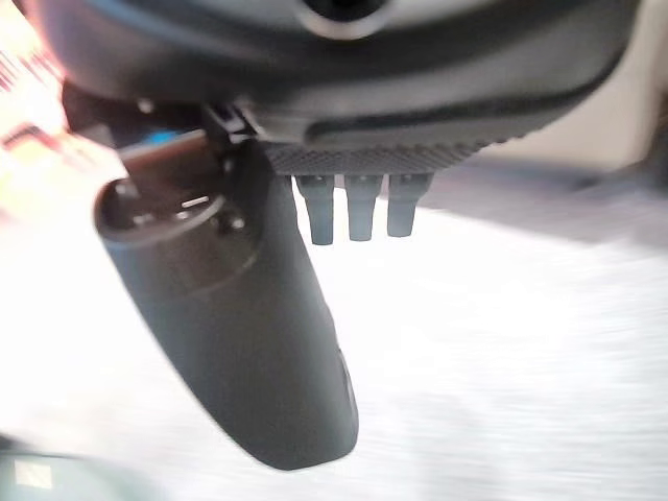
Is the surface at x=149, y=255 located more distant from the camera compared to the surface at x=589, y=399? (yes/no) no
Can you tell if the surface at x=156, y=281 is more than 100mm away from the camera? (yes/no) no
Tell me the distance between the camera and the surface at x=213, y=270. 59mm
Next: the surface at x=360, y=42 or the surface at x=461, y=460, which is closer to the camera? the surface at x=360, y=42
